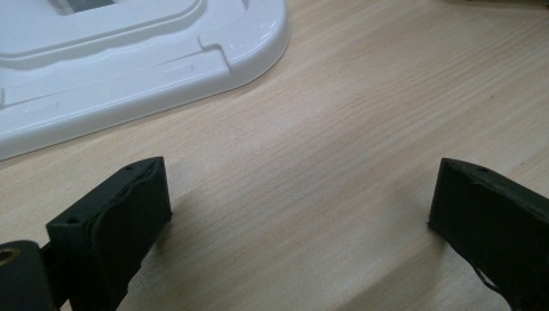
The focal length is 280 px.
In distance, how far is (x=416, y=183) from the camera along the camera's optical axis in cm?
10.3

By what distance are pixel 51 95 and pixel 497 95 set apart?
0.186m

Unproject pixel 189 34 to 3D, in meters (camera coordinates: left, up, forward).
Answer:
(0.038, 0.055, 0.126)

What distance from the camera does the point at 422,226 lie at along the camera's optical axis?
9.6 centimetres

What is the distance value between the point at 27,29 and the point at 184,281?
0.419ft

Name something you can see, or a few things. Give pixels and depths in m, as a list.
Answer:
- glossy white lid (131, 58): 0.120 m

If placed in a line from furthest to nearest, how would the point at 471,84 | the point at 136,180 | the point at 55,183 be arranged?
the point at 471,84, the point at 55,183, the point at 136,180

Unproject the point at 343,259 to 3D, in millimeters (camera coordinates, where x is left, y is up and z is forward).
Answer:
(-23, -34, 91)

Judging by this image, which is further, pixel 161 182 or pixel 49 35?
pixel 49 35

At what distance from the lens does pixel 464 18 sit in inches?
5.59

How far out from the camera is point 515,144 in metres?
0.110

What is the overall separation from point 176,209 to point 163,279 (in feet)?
0.075

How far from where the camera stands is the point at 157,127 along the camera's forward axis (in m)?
0.113

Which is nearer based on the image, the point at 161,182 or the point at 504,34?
the point at 161,182

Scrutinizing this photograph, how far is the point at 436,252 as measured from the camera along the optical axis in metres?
0.092

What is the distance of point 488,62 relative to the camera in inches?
5.06

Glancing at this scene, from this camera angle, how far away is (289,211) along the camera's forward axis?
0.322 feet
